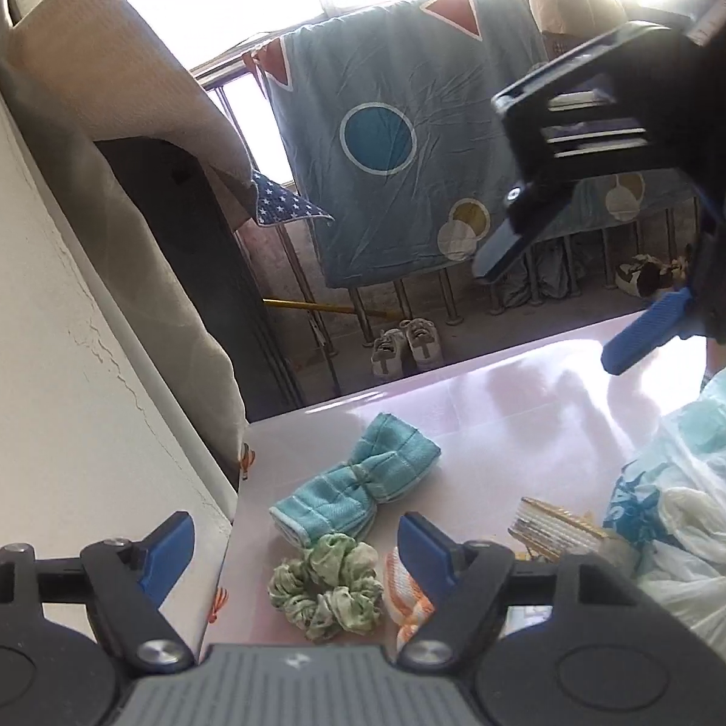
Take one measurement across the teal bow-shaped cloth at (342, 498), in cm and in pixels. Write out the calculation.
Physical size ≈ 13.7 cm
Edge pixels: (292, 542), (420, 433)
Apparent size = √((420 − 292)² + (542 − 433)²) = 168 px
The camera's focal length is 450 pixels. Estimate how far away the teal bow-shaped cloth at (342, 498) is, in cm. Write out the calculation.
Depth = focal length × physical size / apparent size = 450 × 13.7 / 168 = 36.7 cm
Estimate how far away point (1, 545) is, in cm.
19.7
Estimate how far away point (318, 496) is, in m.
0.37
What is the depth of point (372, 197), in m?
1.20
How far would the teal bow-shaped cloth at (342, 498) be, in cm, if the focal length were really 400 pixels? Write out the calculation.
Depth = focal length × physical size / apparent size = 400 × 13.7 / 168 = 32.6 cm
